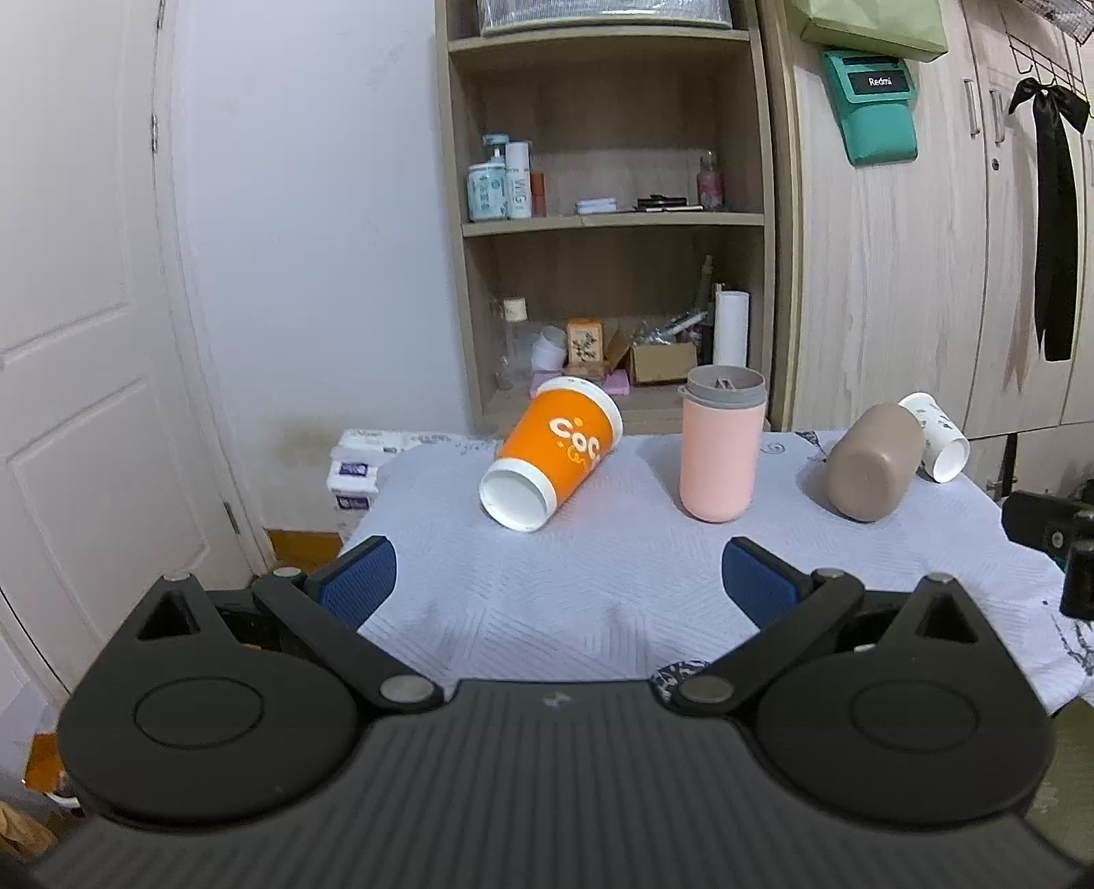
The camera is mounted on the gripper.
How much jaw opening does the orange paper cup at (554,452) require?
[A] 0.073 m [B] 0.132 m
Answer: [A] 0.073 m
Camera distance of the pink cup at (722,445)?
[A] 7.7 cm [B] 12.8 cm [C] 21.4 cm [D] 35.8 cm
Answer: [D] 35.8 cm
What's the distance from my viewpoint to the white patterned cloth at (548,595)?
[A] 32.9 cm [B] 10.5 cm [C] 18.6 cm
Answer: [A] 32.9 cm
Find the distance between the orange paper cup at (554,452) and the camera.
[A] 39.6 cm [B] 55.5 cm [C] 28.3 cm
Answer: [A] 39.6 cm
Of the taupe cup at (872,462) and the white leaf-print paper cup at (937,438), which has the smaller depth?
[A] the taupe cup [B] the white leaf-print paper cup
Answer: [A] the taupe cup
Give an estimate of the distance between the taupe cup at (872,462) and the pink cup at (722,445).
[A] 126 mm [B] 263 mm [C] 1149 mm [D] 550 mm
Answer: [A] 126 mm
